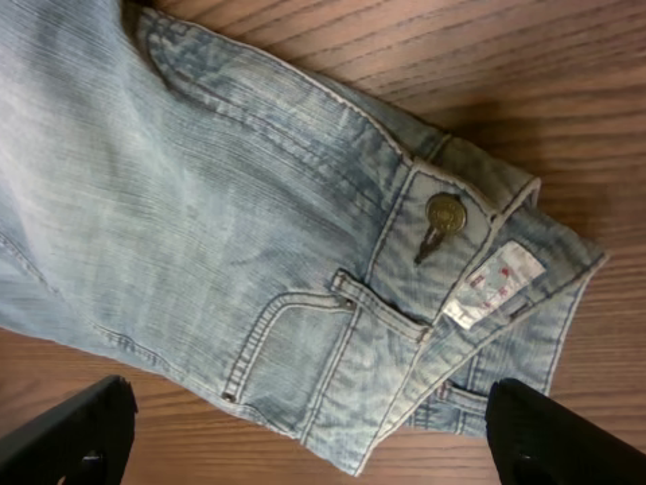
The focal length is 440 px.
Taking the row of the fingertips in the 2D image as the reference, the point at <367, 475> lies below it.
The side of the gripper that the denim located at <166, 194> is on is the left.
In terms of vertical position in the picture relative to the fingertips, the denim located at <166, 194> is further up.
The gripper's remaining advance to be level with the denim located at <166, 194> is 0.160 m.
